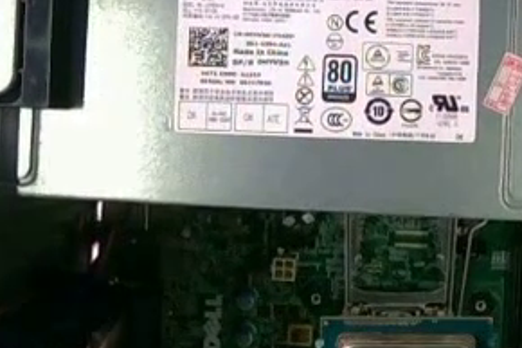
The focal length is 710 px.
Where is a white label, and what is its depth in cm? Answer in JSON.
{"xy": [285, 54], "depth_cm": 18.3}
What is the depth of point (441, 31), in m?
0.184
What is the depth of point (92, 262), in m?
0.264
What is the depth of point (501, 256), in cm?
32.5
